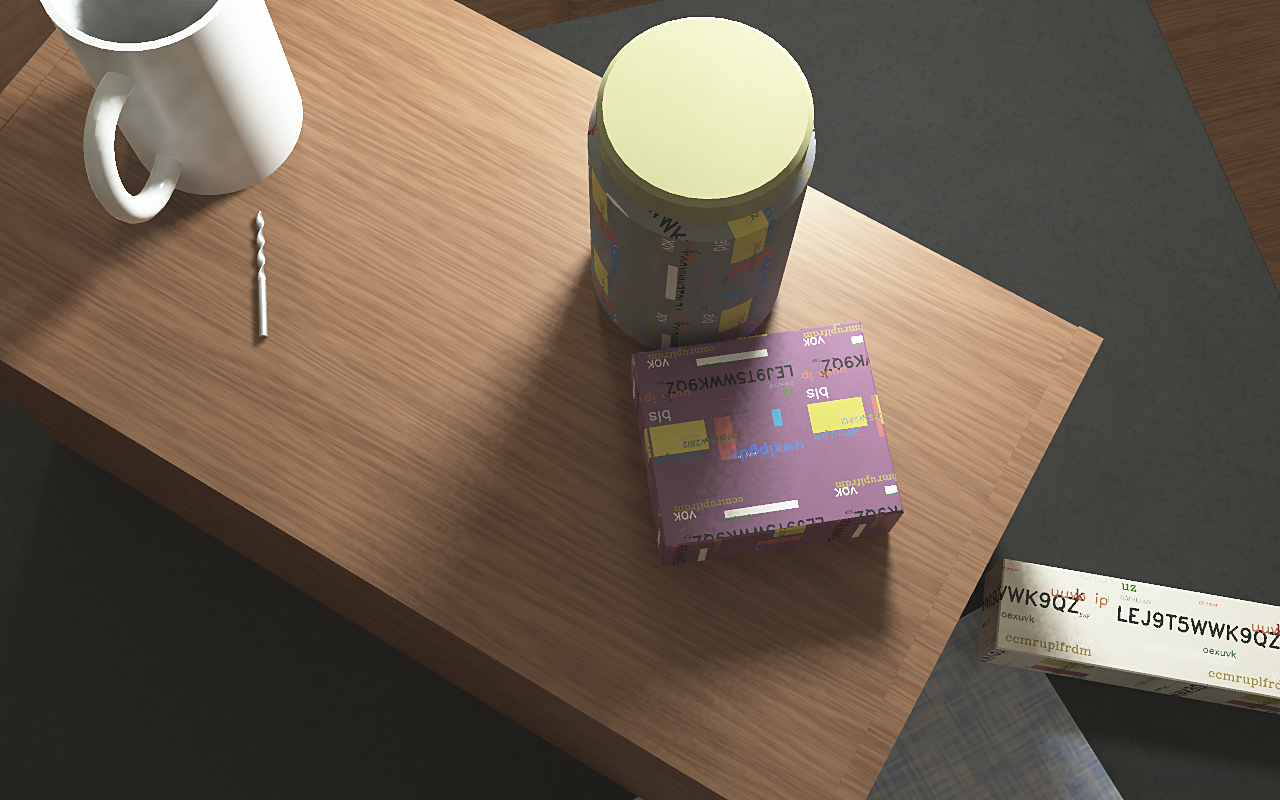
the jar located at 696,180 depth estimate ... 17.4 in
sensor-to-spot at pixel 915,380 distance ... 21.8 in
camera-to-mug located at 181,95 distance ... 19.9 in
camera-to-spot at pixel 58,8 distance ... 19.5 in
